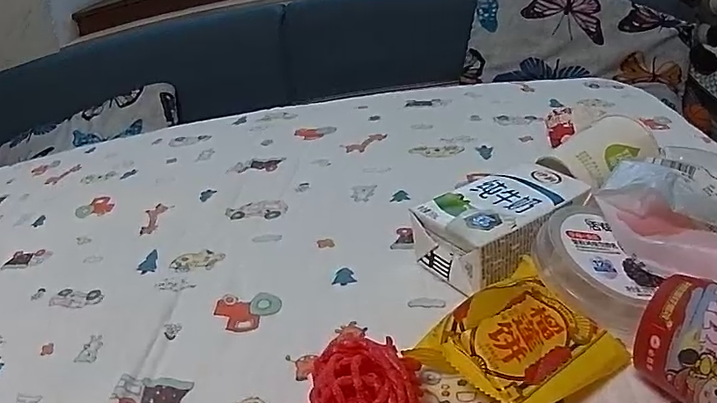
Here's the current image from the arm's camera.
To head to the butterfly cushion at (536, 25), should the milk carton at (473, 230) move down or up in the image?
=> Up
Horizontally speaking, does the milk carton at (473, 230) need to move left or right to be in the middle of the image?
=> Left
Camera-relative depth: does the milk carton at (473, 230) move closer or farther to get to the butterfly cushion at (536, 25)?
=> Farther
